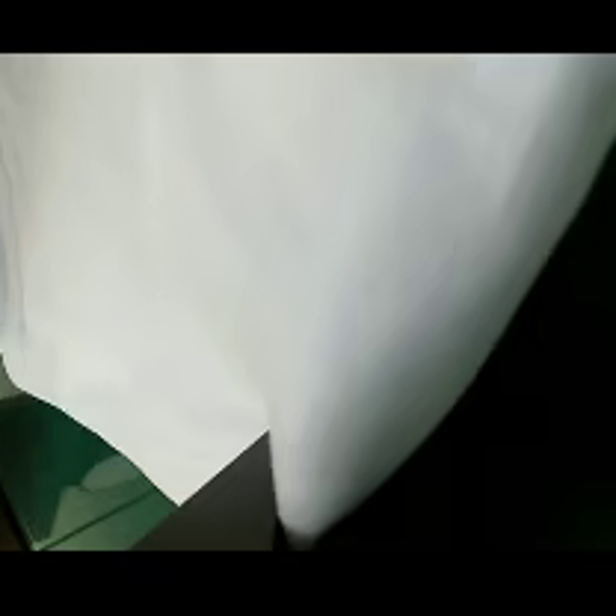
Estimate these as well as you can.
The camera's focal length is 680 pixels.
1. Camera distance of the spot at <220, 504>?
4.6 inches
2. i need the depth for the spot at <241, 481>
5.0 inches
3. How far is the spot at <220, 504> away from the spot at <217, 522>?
0.3 inches
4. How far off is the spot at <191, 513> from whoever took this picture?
4.4 inches
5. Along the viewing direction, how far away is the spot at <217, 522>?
4.3 inches
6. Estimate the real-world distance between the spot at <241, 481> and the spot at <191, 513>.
0.7 inches
